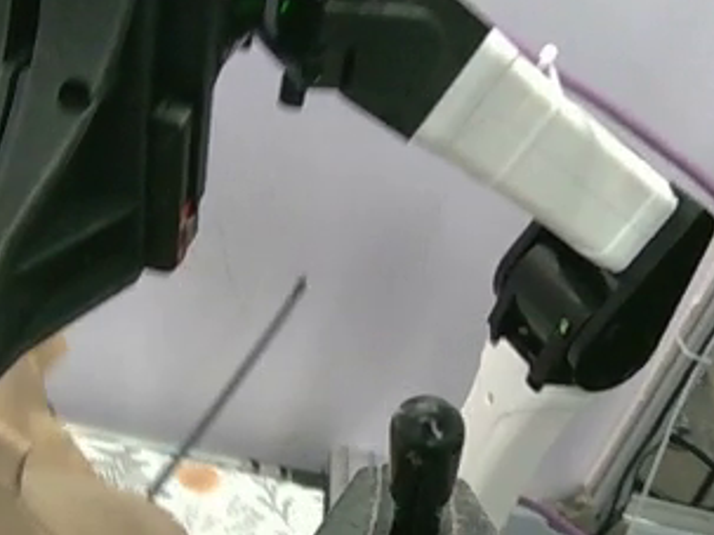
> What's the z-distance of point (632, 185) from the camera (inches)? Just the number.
18.3
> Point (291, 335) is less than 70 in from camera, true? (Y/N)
Y
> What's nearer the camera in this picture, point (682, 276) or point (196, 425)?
point (682, 276)
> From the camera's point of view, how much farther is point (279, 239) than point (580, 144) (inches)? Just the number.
16.1
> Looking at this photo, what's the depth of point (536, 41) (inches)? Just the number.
30.3
